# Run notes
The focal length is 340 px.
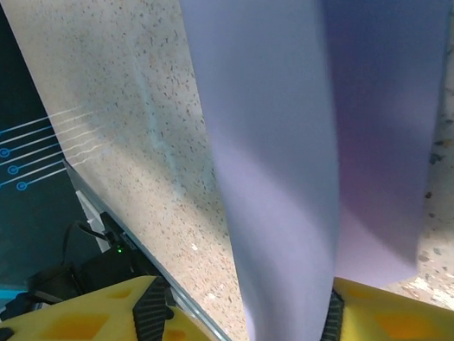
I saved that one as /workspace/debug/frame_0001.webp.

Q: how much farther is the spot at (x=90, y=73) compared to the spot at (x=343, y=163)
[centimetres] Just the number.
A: 18.9
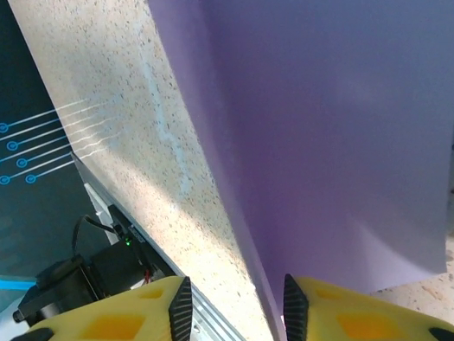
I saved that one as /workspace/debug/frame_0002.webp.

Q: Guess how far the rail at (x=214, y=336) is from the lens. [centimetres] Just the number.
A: 37.2
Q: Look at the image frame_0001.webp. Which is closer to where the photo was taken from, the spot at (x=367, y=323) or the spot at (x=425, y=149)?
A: spot at (x=367, y=323)
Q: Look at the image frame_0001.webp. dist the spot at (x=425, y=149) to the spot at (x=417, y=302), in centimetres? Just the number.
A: 4.0
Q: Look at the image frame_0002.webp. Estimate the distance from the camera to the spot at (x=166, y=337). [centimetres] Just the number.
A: 6.6
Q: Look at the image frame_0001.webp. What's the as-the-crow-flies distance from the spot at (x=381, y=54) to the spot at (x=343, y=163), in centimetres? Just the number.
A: 3.5
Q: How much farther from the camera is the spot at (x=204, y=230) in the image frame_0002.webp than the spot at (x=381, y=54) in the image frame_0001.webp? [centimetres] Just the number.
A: 16.7
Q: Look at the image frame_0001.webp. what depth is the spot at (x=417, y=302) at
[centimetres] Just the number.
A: 7.1
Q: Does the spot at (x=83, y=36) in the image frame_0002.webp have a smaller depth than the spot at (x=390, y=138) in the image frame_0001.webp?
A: Nope
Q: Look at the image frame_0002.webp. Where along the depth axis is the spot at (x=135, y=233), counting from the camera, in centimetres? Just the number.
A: 46.6
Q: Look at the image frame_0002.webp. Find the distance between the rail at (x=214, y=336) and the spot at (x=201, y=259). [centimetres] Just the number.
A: 13.6
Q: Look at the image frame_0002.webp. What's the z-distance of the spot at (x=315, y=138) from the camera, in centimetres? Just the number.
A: 10.8
